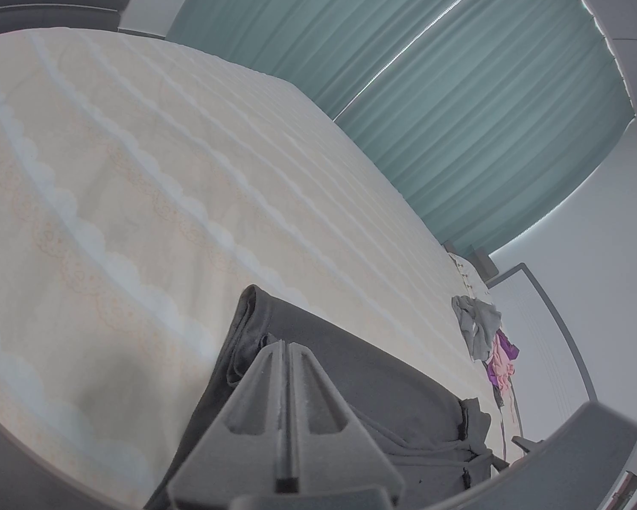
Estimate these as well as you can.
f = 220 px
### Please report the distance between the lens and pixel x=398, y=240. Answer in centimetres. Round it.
Pixel x=398, y=240 sits about 56 centimetres away.

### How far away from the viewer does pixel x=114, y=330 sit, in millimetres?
About 81 millimetres.

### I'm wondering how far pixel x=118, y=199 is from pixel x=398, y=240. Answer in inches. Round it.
That's roughly 22 inches.

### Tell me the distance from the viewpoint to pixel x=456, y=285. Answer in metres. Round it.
About 0.95 metres.

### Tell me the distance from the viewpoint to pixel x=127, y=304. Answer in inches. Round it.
Pixel x=127, y=304 sits about 4 inches away.

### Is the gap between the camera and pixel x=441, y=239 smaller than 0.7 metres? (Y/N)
N

